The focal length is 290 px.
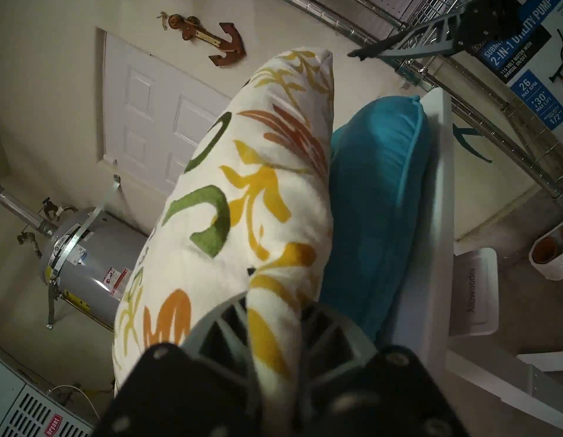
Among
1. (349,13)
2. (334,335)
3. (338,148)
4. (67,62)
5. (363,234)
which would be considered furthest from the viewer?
(67,62)

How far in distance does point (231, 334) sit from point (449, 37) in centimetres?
21.4

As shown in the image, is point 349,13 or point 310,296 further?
point 349,13

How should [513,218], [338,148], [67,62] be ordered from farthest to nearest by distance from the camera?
1. [67,62]
2. [513,218]
3. [338,148]

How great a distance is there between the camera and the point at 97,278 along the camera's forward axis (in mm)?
1603

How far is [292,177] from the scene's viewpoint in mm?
128

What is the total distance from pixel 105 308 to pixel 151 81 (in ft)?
4.346

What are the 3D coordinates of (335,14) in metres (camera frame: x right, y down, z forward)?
(0.082, -0.312, 0.406)

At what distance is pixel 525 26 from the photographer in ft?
1.103

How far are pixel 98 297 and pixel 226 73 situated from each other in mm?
1473

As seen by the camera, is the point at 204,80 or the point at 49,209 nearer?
the point at 204,80

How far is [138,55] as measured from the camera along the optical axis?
3.705ft

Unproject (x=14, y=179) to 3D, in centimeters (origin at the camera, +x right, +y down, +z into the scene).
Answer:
(-236.7, -35.3, 214.5)

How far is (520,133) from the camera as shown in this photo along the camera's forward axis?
658 mm

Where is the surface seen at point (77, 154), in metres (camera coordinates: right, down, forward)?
(-1.310, -0.413, 1.690)

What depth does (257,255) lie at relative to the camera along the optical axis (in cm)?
11.5

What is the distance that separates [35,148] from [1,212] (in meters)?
0.726

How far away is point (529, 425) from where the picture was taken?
0.661 m

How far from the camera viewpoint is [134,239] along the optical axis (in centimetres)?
185.8

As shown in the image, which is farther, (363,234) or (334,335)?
(363,234)

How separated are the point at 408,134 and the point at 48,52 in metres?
1.809

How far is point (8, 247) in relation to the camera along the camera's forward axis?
6.180 ft

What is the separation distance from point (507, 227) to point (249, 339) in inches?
50.63
